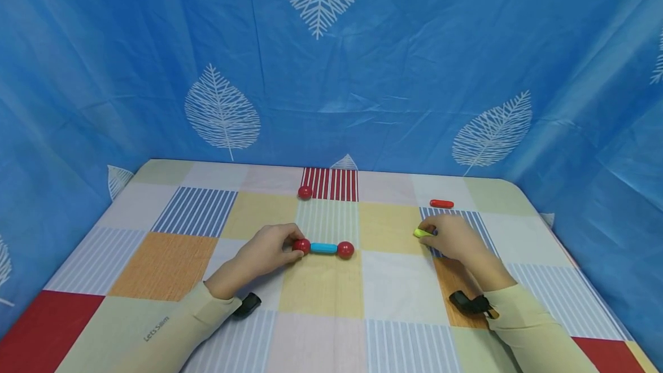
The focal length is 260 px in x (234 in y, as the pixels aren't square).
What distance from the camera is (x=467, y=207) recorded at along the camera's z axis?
0.66 m

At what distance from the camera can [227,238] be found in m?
0.52

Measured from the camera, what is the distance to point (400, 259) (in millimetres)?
544

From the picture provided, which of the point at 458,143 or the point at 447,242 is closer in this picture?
the point at 447,242

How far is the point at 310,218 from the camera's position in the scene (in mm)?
594

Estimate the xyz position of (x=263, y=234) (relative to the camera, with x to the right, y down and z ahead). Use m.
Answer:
(-0.116, 0.090, 0.447)

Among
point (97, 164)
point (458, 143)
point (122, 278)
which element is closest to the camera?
point (122, 278)

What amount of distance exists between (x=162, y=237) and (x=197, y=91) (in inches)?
13.23

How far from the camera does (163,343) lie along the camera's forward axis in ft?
1.07

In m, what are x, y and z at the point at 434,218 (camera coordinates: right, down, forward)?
(0.199, 0.070, 0.526)

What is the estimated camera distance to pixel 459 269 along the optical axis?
53.5 centimetres

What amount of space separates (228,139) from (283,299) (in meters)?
0.42

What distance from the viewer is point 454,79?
1.764 ft

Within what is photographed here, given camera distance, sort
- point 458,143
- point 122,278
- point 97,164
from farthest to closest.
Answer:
point 458,143, point 97,164, point 122,278

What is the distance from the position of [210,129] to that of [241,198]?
192mm

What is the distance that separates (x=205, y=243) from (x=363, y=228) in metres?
0.33

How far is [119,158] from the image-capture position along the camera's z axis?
0.59m

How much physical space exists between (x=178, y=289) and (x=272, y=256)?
18.6cm

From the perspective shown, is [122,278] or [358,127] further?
[358,127]

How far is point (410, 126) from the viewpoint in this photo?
62.4 cm

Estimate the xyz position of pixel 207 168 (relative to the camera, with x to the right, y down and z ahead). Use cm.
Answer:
(-32.1, -5.1, 67.0)

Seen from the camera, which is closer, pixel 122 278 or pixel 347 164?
pixel 122 278

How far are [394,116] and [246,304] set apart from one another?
50.9 cm
